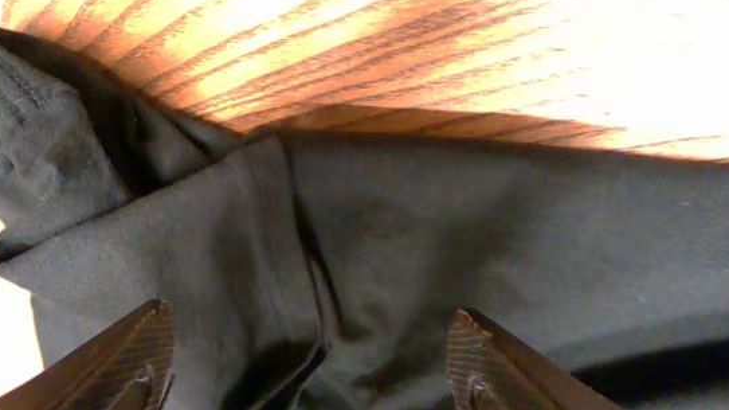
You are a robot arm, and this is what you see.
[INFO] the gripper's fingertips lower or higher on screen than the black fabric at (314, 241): lower
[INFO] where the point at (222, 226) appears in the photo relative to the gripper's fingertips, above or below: above
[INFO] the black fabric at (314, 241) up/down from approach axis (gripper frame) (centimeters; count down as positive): 3
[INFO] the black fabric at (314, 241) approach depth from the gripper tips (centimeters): 7
